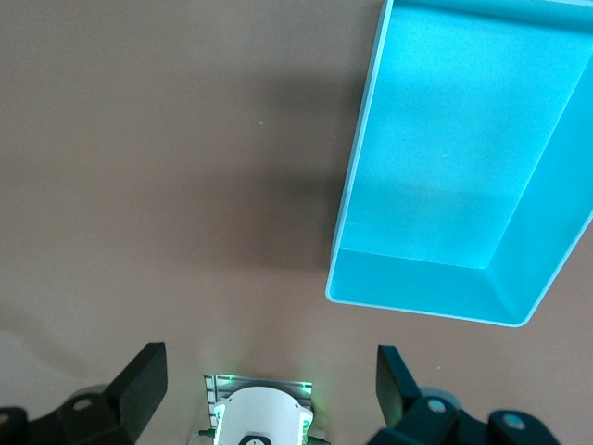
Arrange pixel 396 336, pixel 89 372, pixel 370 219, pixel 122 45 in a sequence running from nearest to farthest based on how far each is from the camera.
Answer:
pixel 122 45 < pixel 370 219 < pixel 396 336 < pixel 89 372

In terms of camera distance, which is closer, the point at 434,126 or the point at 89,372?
the point at 434,126

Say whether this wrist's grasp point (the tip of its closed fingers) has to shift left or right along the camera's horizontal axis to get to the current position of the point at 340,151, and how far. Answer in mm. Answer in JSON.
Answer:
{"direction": "right", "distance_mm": 61}

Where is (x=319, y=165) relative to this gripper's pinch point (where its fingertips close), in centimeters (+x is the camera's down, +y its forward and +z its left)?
(-13.2, 27.8, -3.6)

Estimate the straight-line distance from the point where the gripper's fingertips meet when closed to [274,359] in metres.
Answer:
0.49

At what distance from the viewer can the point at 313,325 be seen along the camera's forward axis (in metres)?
0.57

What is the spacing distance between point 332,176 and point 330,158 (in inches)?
0.91

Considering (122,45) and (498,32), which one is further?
(122,45)

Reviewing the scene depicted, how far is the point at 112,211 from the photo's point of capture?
0.49 m

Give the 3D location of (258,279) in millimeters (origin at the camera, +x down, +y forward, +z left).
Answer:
(83, 535, 61)

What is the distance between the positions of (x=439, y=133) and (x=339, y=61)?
0.14 m

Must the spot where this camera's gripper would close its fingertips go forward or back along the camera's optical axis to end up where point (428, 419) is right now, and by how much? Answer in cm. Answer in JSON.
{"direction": "back", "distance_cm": 6.5}

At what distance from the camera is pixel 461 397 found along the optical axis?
0.64 m

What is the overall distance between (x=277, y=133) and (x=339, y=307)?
28.1 cm

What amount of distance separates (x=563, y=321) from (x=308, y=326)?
390 mm

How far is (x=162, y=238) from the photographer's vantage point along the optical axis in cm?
50.9

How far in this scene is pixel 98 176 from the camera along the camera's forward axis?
18.38 inches

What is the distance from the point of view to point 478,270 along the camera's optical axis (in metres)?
0.49

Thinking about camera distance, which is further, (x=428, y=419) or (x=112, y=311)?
(x=112, y=311)

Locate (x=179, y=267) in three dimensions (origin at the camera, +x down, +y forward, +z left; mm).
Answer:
(65, 533, 178)

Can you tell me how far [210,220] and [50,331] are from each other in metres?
0.39

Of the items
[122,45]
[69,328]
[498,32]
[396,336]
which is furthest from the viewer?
[69,328]

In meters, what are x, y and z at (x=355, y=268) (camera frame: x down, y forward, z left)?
(0.058, 0.467, -0.074)

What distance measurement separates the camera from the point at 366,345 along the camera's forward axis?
590 millimetres

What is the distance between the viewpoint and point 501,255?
18.33 inches

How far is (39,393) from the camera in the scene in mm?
712

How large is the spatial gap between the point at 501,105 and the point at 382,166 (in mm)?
144
